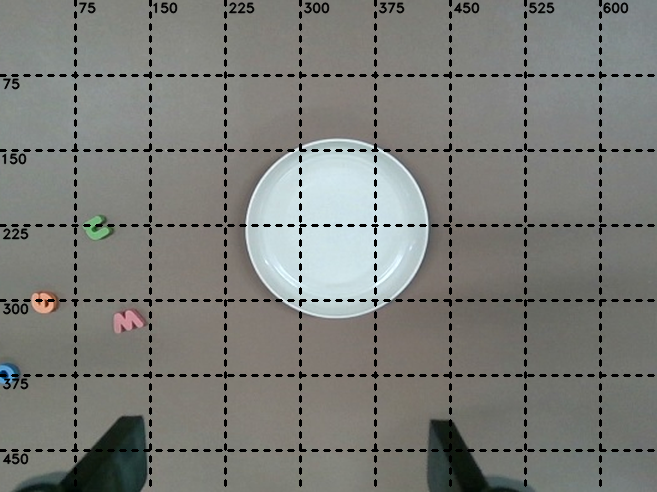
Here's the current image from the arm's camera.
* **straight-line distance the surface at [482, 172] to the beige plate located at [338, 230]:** 17.2cm.
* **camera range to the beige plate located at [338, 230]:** 54.0cm.
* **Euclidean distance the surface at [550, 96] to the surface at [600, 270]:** 21.0cm.
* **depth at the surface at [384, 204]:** 53.3cm.
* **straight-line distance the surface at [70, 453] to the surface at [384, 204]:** 50.7cm.
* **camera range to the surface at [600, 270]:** 56.0cm.
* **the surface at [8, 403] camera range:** 58.7cm.
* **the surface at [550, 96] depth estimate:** 52.0cm.
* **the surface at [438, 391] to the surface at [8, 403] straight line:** 53.6cm.
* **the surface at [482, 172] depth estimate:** 53.5cm.
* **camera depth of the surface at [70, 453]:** 60.4cm.
